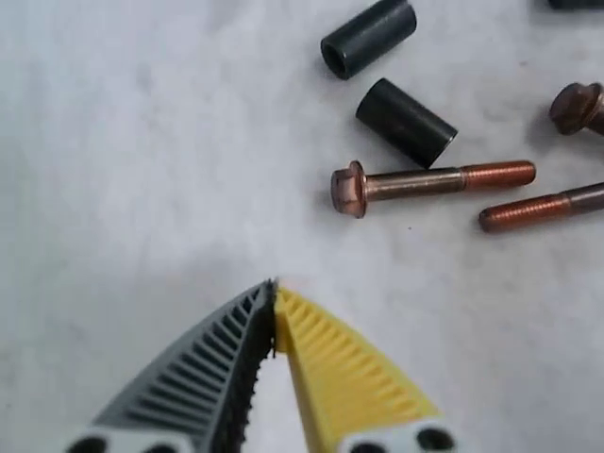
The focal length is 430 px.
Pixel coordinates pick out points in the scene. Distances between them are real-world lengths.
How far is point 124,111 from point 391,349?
5.32 inches

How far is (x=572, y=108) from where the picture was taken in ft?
0.505

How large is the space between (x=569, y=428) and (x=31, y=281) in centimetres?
19.4

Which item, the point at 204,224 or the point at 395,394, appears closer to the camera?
the point at 395,394

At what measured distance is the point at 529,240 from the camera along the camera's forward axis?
15.7 centimetres

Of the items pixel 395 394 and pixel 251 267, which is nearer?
pixel 395 394

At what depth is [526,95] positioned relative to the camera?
168 millimetres

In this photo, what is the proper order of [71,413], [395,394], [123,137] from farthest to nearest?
[123,137], [71,413], [395,394]

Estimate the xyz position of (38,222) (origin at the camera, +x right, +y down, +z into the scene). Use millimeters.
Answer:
(-98, -2, 158)

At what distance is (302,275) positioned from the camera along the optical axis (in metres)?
0.154

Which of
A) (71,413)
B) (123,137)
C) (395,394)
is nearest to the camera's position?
(395,394)

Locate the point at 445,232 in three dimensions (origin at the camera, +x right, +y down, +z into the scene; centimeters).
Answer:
(5.3, 0.2, 15.7)

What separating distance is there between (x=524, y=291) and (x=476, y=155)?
53 mm

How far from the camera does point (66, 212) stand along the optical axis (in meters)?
0.159

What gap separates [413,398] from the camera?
0.086 metres

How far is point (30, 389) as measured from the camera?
14.5 centimetres

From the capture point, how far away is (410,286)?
153 millimetres

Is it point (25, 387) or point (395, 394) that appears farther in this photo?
point (25, 387)

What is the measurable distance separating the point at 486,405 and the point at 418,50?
135 mm

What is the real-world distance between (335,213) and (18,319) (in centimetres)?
11.9

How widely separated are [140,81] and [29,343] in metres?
0.105

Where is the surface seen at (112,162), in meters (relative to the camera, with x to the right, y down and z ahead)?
(-0.072, -0.024, 0.163)

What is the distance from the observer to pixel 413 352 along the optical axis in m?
0.149
